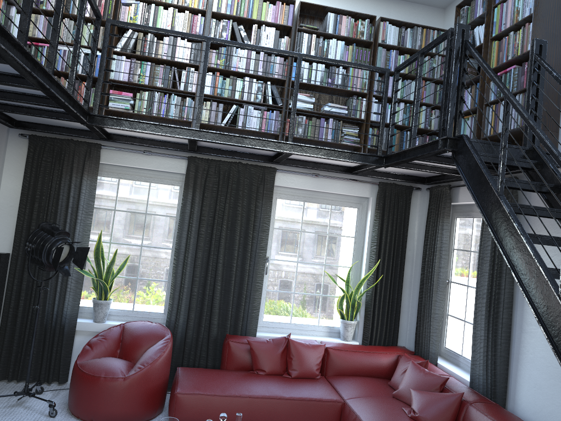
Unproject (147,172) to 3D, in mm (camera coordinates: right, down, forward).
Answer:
(-1417, -192, 5157)

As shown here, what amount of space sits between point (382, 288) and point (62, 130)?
3714 mm

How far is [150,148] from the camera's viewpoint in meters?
5.05

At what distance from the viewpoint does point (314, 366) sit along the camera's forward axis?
182 inches

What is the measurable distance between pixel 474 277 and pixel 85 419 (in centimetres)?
370

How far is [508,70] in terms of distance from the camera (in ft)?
12.9

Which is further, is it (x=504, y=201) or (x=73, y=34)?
(x=73, y=34)

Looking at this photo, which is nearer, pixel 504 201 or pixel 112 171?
pixel 504 201

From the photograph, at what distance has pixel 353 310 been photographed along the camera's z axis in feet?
17.4

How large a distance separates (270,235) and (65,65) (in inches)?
106

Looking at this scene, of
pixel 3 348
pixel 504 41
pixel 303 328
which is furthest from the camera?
pixel 303 328

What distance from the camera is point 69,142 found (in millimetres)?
4813

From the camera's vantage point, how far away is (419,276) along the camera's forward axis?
550 centimetres

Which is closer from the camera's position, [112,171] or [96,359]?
[96,359]

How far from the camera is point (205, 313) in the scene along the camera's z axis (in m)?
4.94

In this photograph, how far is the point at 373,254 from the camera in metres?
5.33

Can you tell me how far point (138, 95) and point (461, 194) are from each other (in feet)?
11.0

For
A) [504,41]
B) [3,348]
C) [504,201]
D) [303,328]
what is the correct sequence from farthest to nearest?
1. [303,328]
2. [3,348]
3. [504,41]
4. [504,201]

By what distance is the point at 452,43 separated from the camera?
11.6 feet

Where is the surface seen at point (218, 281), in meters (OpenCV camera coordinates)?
(-0.63, 0.93, 4.98)

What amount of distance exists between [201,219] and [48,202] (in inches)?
58.8

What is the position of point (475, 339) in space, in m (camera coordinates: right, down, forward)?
(1.66, 1.26, 4.13)

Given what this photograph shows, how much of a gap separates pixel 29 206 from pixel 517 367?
454 cm
